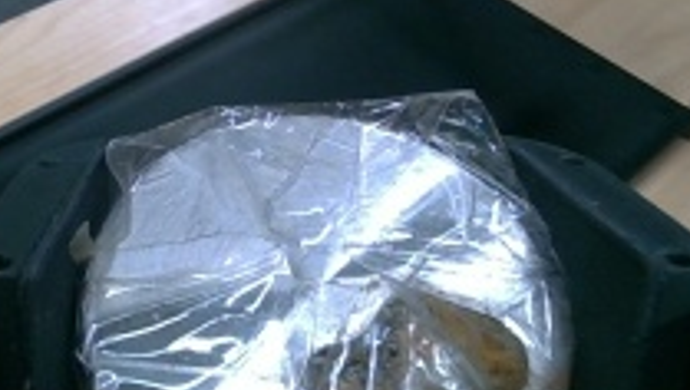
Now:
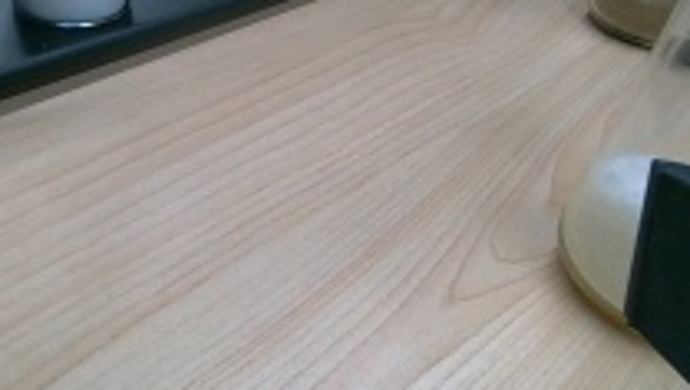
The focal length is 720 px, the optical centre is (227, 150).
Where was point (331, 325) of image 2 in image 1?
out of view
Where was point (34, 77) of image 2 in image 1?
out of view
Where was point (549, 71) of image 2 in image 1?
out of view
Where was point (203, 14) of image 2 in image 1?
out of view
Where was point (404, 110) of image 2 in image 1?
out of view
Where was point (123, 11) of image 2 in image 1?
out of view
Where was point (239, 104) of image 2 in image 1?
out of view
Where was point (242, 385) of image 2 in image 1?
out of view
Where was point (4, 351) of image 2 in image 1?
out of view
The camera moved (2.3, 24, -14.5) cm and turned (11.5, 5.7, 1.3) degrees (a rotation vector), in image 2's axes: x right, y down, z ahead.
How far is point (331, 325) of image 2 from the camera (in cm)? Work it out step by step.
In image 1: out of view, so can't triangulate
Depth by eye ≈ 23.2 cm
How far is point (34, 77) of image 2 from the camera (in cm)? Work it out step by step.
In image 1: out of view, so can't triangulate
Depth by eye ≈ 34.4 cm
